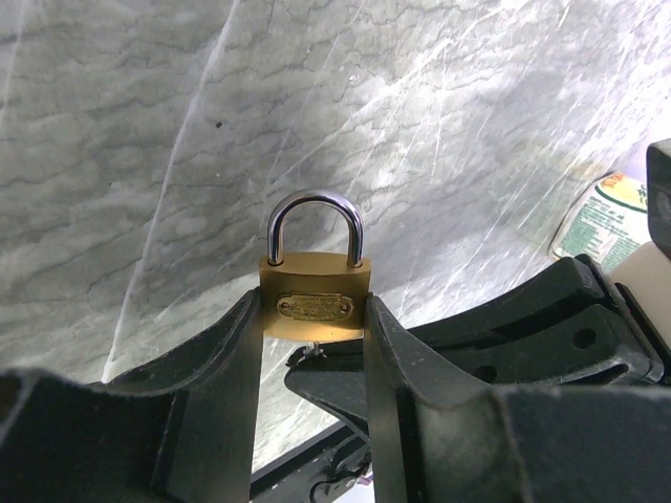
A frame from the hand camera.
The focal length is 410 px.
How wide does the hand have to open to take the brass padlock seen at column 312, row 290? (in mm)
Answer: Approximately 37 millimeters.
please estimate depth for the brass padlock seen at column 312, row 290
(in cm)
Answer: Approximately 13.6 centimeters.
